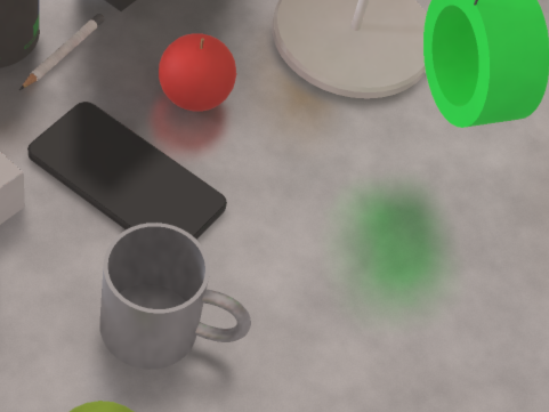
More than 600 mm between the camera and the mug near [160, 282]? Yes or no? Yes.
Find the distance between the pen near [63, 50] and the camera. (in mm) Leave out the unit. 985
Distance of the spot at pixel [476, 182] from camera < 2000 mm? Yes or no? Yes.
